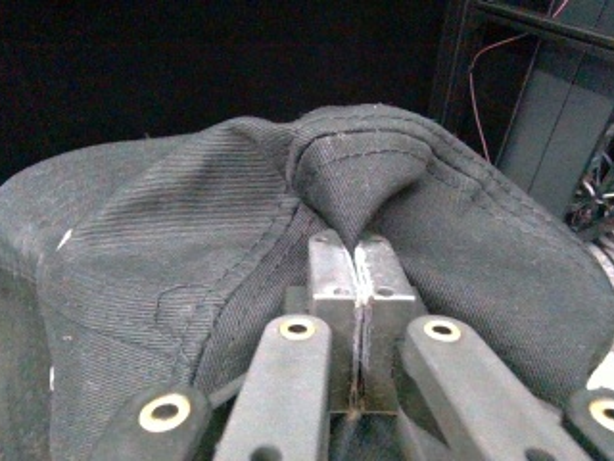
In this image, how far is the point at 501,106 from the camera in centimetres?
133.2

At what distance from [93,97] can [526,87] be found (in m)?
1.19

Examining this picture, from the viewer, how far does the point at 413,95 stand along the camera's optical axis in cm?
139.3

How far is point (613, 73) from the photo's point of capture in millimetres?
1064

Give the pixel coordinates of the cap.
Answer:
(185, 250)

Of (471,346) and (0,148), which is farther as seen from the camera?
(0,148)

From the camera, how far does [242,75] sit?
1066 mm

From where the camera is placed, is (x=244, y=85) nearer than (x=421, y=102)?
Yes

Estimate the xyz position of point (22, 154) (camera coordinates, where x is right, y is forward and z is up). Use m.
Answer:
(-0.628, 0.903, 0.167)

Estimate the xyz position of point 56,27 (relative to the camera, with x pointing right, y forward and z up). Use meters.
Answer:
(-0.498, 0.816, 0.403)

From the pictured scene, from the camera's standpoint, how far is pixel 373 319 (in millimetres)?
82

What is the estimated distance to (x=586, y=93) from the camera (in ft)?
3.70

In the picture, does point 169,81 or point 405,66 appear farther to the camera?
point 405,66

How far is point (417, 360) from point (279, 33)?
1.12 m

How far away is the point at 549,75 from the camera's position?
3.901ft

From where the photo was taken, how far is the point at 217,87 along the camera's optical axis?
1.05 meters

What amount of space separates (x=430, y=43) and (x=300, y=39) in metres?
0.47

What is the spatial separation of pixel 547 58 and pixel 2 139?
138.9 cm
